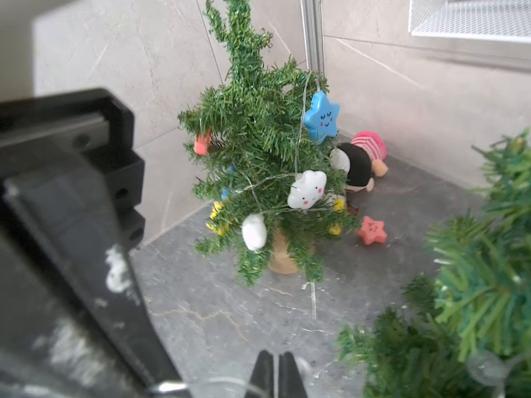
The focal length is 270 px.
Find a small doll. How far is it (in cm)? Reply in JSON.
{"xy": [360, 164], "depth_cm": 56.7}
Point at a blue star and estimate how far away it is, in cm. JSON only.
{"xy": [320, 116], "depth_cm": 33.0}
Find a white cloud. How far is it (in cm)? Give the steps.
Location: (307, 187)
Opposite edges: (291, 186), (323, 194)
Size in the image = √((323 − 291)² + (194 − 186)²) = 33 px
Real size ≈ 4.0 cm
Depth = focal length × real size / size in the image = 270 × 4.0 / 33 = 32.7 cm
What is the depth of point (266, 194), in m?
0.341
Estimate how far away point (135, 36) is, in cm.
50.8
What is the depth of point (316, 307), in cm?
45.0
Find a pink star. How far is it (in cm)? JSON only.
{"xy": [371, 229], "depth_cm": 51.0}
